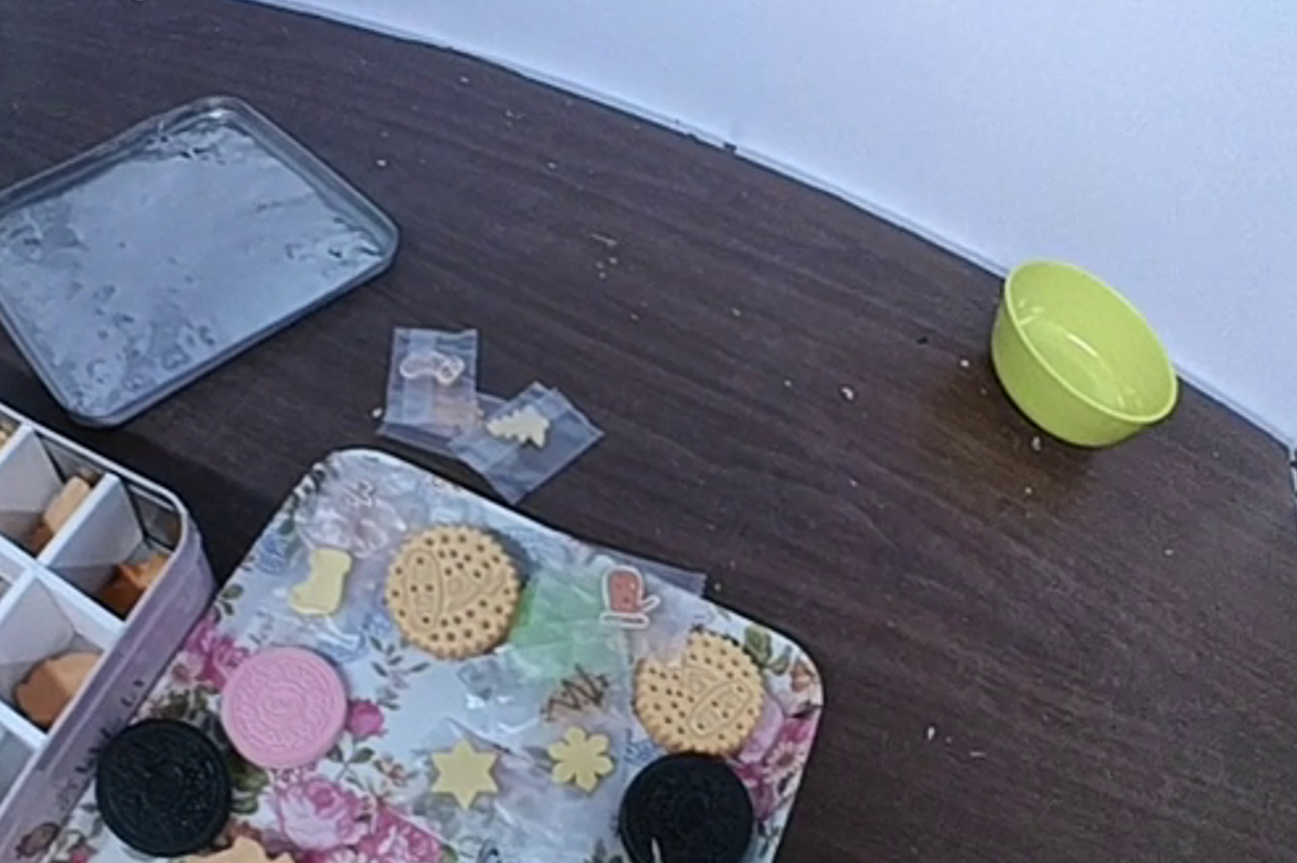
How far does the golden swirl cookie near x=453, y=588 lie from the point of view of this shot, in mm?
313

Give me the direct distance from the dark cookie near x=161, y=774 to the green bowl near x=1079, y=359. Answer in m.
0.495

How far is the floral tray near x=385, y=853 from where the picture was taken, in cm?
27.4

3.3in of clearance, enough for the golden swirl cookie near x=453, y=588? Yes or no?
Yes.

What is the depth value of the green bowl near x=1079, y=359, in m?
0.439

